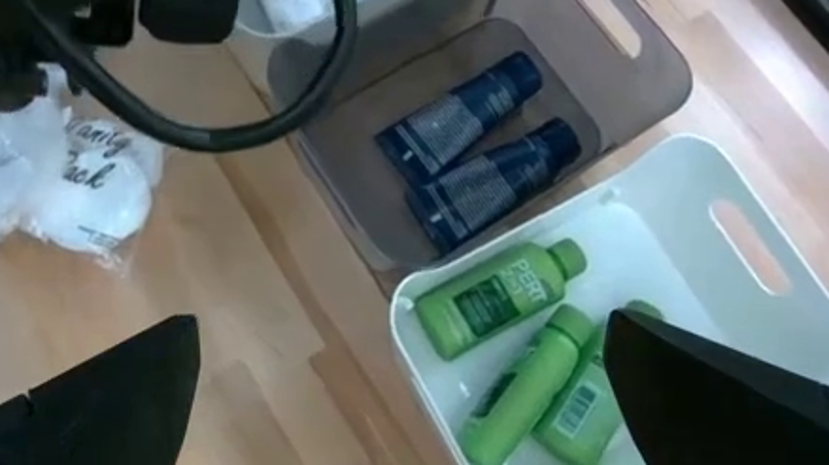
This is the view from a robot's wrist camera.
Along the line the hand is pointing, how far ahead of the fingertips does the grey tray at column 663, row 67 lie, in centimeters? around 24.9 cm
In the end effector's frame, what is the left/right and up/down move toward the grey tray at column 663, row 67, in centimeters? 15.5 cm right / 2.8 cm up
